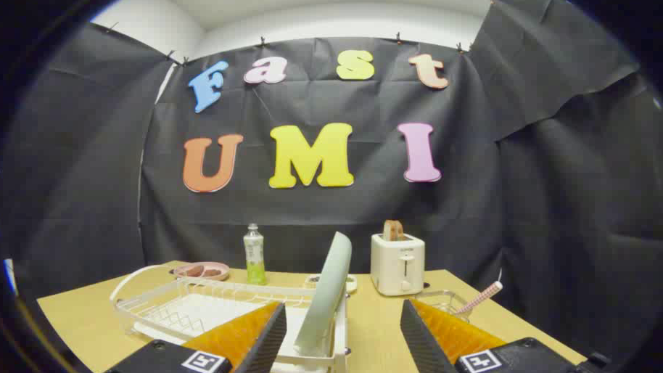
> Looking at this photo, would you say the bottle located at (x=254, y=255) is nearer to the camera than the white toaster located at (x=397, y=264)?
No.
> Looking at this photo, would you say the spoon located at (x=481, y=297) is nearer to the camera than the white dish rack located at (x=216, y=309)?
Yes.
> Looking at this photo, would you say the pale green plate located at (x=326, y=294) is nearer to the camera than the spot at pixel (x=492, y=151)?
Yes.
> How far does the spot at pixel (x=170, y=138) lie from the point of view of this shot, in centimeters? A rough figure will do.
97 cm.
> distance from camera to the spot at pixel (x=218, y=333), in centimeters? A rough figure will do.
9 cm.
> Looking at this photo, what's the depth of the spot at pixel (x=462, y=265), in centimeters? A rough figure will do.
85 cm.
